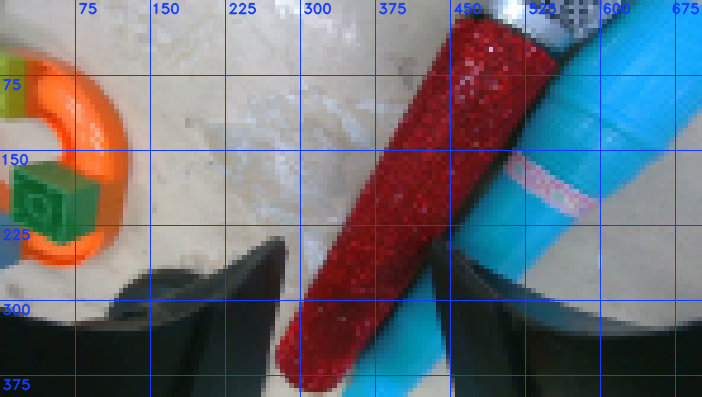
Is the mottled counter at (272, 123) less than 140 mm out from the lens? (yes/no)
No
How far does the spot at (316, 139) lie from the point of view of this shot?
181 mm
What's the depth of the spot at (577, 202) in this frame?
125 mm
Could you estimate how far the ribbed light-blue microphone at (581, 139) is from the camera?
118 mm
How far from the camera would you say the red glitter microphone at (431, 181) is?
135 mm
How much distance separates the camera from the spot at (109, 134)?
197 mm
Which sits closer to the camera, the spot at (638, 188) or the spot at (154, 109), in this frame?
The spot at (638, 188)
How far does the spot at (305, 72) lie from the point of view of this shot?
172 mm
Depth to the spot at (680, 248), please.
157 mm
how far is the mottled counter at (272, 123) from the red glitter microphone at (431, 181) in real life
90 mm
